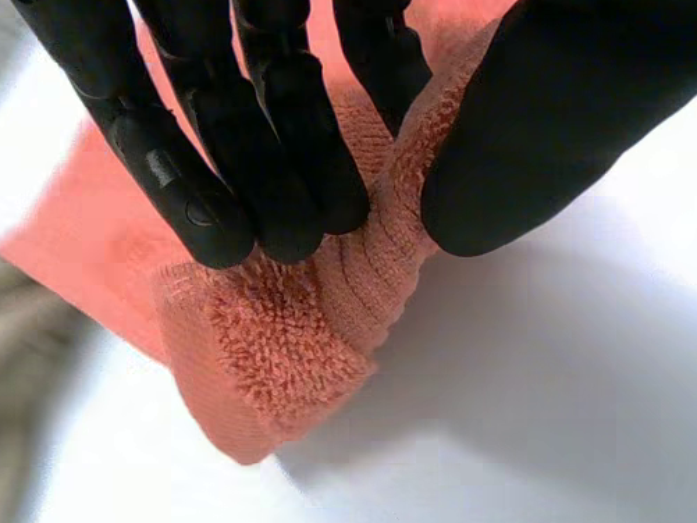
Comparing the surface at column 131, row 436 and the surface at column 466, row 429, the smaller distance from the camera belongs to the surface at column 466, row 429.
Going straight from the orange towel at column 269, row 353 to the surface at column 466, row 429 covers 6.1 cm.
The orange towel at column 269, row 353 appears at a camera distance of 14.9 cm.
The camera sees the surface at column 692, row 159 at a depth of 15.8 cm.
Measured from the camera, the white desk at column 572, row 458 is 14.3 cm away.
The surface at column 355, row 440 and the surface at column 692, row 159 sit about 13.1 cm from each other.
The distance from the camera to the surface at column 256, row 358 is 14.9 cm.
